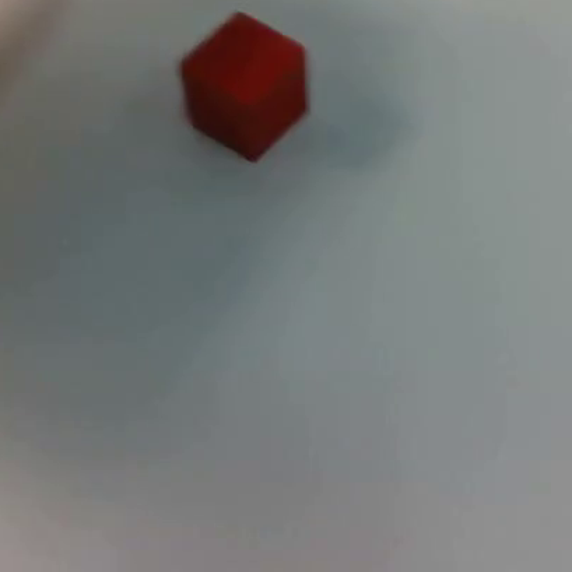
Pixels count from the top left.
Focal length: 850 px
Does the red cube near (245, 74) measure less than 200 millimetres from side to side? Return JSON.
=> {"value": true}
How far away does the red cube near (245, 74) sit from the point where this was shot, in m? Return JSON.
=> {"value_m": 0.451}
